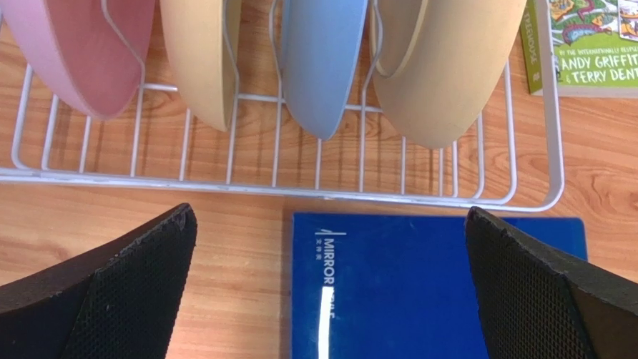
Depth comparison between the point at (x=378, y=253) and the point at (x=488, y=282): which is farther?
the point at (x=378, y=253)
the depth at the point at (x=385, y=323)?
~0.326 m
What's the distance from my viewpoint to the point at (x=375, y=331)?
~0.323 m
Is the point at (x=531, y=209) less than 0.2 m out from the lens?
no
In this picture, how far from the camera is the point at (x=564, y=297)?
~0.084 m
